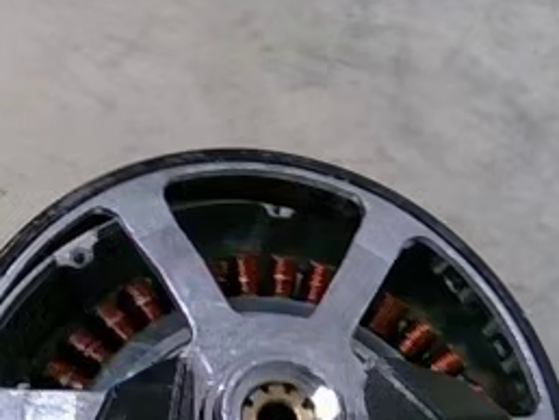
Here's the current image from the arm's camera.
The camera sees the spoked rotor at (146, 254) at a depth of 12.3cm.
The camera sees the point at (505, 388) at a depth of 13.1cm.
The camera sees the point at (326, 200) at a depth of 13.9cm.
The camera sees the point at (228, 7) at a depth of 20.0cm.
The camera sees the point at (16, 336) at a depth of 12.1cm.
The camera sees the point at (404, 55) at a depth of 20.2cm.
Comparing how far the point at (295, 217) and the point at (87, 154) are from the camera, the nearer is the point at (295, 217).
